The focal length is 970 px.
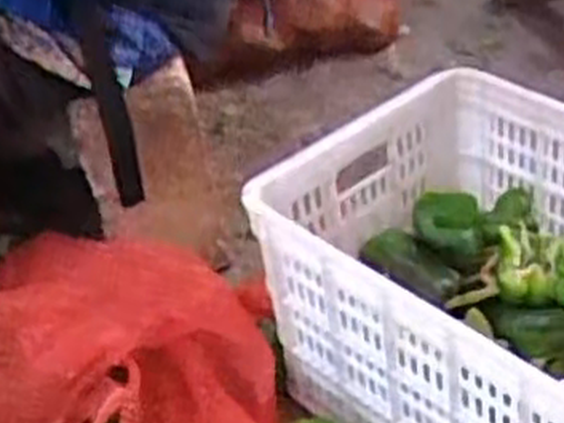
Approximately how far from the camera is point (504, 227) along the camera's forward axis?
1.050 m

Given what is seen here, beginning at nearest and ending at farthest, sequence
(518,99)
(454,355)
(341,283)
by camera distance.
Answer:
(454,355) → (341,283) → (518,99)

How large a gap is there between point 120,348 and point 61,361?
0.205ft

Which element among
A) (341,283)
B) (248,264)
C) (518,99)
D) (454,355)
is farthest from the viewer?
(248,264)

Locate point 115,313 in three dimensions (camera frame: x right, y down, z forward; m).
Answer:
(-0.183, 0.116, 1.124)

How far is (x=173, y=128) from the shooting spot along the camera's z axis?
120.2 cm

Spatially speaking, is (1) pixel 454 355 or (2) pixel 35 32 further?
(2) pixel 35 32

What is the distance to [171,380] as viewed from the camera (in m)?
1.064

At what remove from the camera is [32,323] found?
1.103 meters

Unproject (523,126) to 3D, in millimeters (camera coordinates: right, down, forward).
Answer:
(272, -97, 1076)

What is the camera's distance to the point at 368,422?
40.56 inches

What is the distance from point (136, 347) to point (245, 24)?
2.214 feet

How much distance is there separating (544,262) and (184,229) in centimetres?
47.9

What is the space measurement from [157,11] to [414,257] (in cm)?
40.3

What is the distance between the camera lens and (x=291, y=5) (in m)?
1.709

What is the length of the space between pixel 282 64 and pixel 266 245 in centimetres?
77.0

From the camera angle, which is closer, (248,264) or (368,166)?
(368,166)

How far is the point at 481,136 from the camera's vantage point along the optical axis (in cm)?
114.5

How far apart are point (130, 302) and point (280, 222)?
27.4 centimetres

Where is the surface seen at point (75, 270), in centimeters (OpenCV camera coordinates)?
(-24.0, 7.2, 120.0)

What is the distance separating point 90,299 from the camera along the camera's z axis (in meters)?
1.148

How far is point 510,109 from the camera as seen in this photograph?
1.082 m
